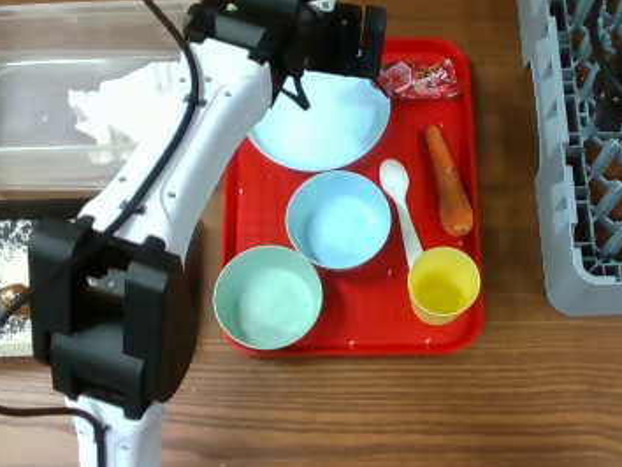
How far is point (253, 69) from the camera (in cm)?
56.9
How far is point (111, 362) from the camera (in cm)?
52.1
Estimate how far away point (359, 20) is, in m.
0.747
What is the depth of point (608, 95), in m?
0.626
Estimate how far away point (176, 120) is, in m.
0.541
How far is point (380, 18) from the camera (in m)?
0.768
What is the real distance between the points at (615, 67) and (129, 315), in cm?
40.8
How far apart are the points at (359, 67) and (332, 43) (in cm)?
3.8
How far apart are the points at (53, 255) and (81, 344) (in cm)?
6.9
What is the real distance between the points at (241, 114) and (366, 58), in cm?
24.3
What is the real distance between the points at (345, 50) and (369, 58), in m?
0.029
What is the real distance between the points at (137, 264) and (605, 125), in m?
0.382
